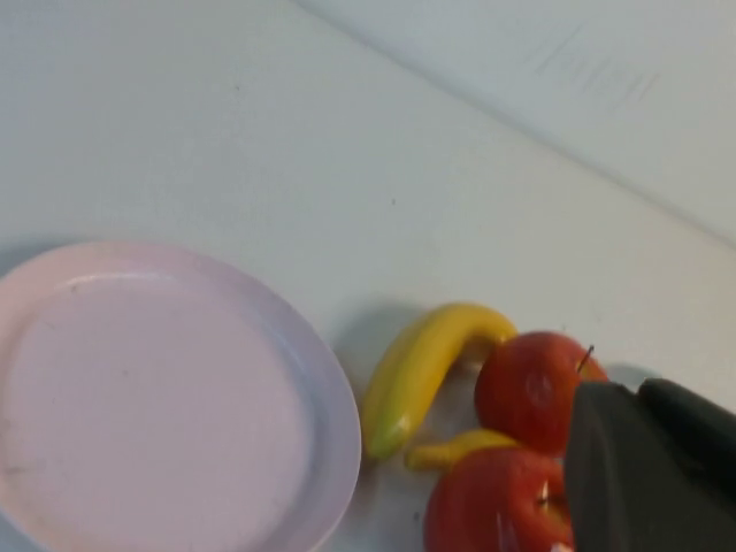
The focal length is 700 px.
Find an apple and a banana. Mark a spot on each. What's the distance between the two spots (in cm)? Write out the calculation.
Apple: pixel (530, 376), depth ≈ 39.5 cm
Banana: pixel (409, 373), depth ≈ 38.1 cm
Difference in the image plane ≈ 6.9 cm
Depth difference = 39.5 - 38.1 = 1.4 cm
Straight-line distance = √(difference in the image plane² + depth difference²) = √(6.9² + 1.4²) = 7.0 cm
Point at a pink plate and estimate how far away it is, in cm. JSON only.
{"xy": [179, 414], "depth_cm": 32.6}
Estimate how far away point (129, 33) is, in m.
0.507
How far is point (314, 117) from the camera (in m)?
0.580
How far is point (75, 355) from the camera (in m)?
0.317
